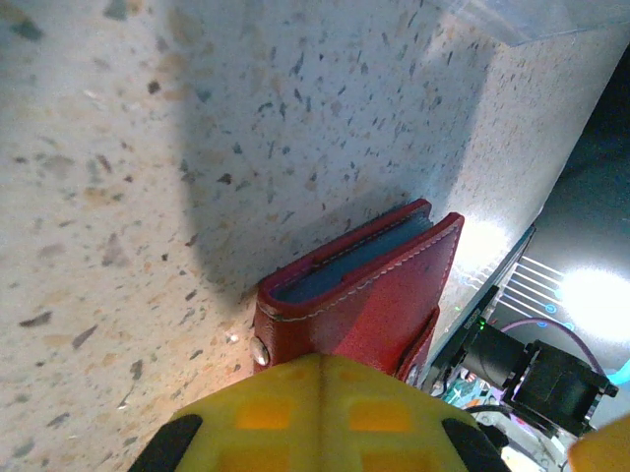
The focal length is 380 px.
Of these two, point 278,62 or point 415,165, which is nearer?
point 278,62

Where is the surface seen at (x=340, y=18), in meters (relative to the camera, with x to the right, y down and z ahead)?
(0.004, -0.036, 0.064)

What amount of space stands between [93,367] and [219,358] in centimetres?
2.9

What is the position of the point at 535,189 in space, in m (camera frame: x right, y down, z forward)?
(0.238, -0.050, 0.410)

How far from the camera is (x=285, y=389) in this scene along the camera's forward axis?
7.3 cm

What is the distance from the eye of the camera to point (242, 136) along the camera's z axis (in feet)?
0.19

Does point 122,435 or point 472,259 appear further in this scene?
point 472,259

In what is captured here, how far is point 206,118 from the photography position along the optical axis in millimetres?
53

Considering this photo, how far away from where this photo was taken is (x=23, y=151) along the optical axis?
0.04m

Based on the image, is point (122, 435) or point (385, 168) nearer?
point (122, 435)

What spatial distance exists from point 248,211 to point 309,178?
0.053ft

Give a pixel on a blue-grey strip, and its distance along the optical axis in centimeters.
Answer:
[345,261], 9.4 centimeters

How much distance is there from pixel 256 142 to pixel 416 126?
0.06 metres

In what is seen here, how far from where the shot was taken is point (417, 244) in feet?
0.35

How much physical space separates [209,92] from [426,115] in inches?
2.93

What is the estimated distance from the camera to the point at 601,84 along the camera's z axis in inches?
18.06

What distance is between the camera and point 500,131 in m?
0.18

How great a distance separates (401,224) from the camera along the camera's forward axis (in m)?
0.11
